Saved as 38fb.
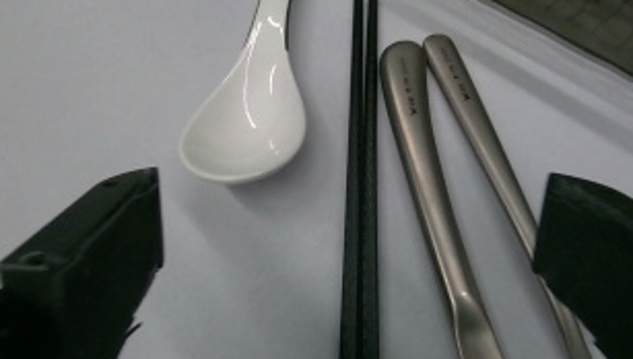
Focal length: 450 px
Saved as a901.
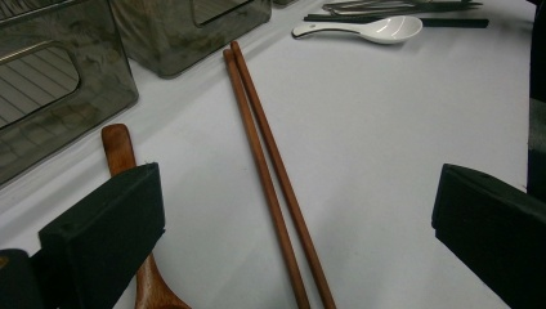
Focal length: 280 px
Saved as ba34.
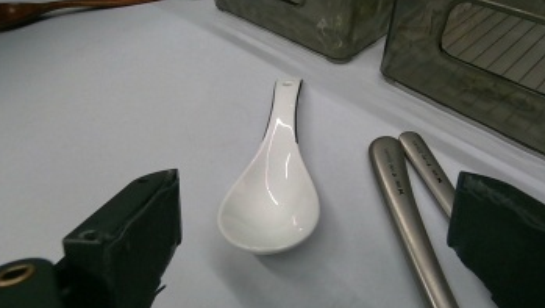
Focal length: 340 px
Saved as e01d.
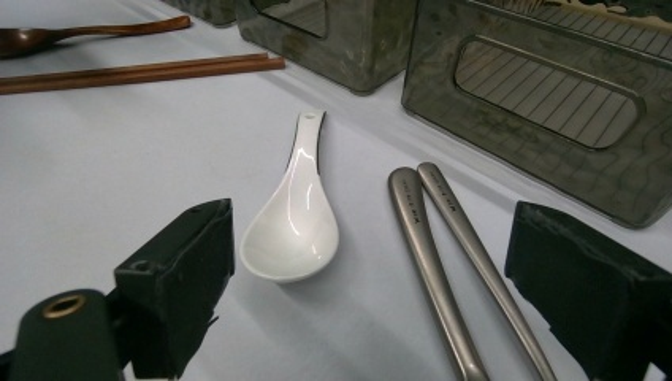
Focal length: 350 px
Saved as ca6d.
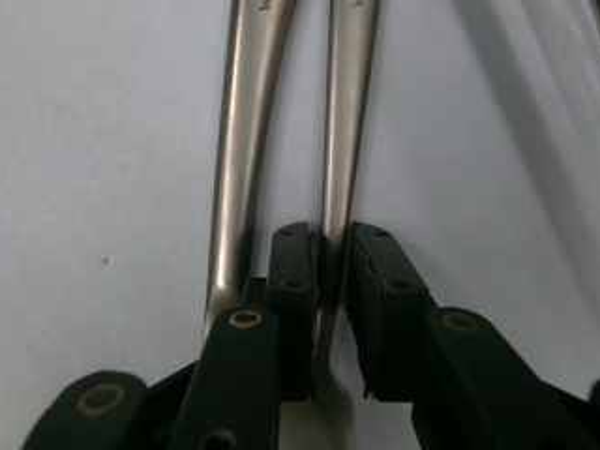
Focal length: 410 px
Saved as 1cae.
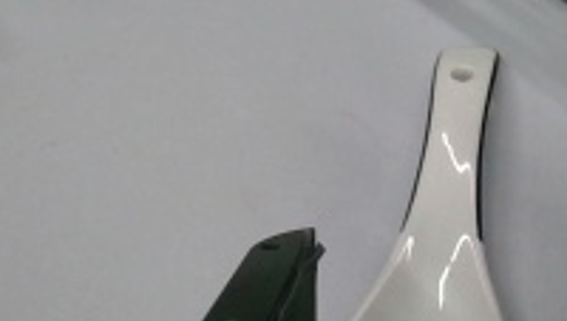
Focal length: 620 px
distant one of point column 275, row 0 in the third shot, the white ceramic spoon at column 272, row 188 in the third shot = point column 275, row 0 in the third shot
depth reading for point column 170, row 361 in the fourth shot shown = 63 millimeters
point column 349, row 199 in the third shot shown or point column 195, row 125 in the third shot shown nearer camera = point column 349, row 199 in the third shot shown
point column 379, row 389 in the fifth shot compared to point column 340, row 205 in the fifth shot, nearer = point column 379, row 389 in the fifth shot
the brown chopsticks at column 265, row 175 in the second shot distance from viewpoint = 174 millimeters
